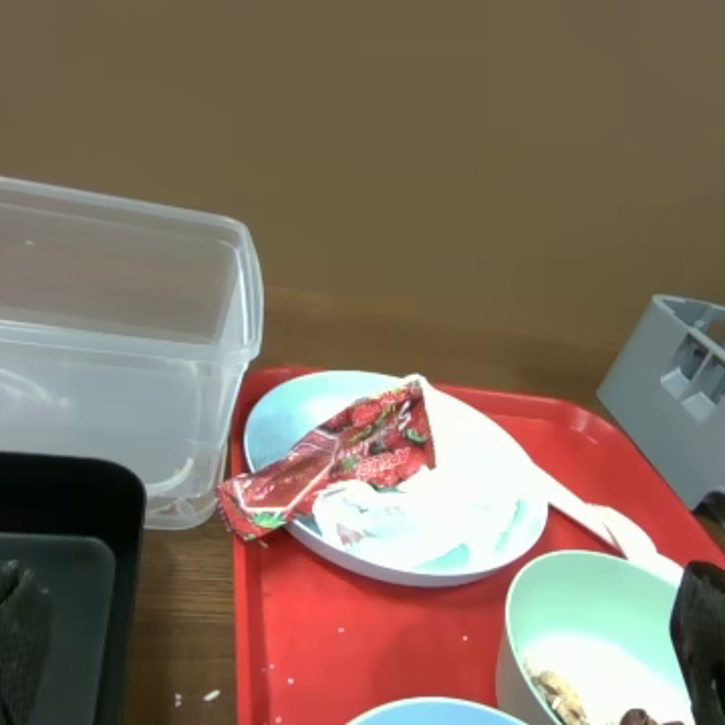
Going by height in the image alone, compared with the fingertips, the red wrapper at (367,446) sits higher.
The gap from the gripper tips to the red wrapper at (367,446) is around 259 mm.
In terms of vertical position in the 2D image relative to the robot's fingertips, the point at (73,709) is further down.
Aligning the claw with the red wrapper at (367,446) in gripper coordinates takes 3 mm to the right and 123 mm down.
